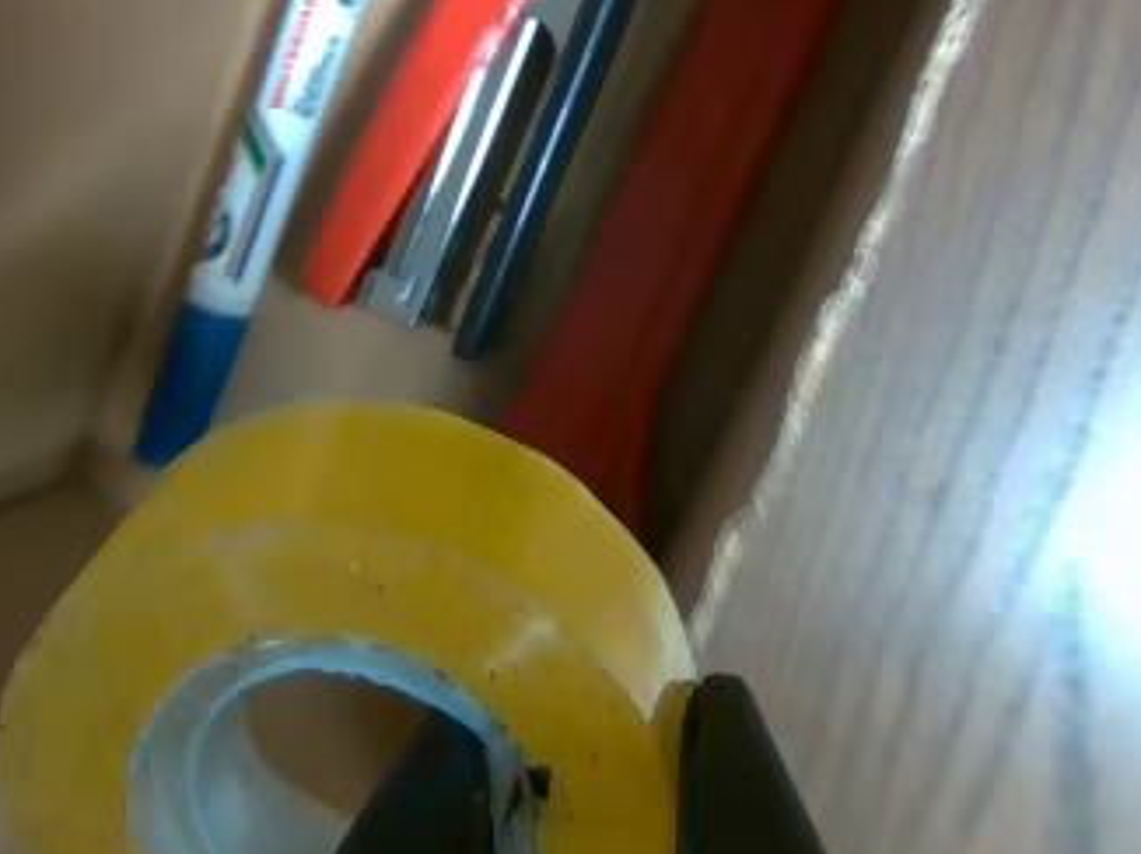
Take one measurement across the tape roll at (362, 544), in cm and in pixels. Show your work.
Physical size ≈ 5.2 cm
Opposite edges: (9, 685), (684, 691)
Size in pixels = √((684 − 9)² + (691 − 685)²) = 675 px
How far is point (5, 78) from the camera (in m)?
0.192
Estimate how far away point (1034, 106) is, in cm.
22.3
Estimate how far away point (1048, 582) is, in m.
0.231
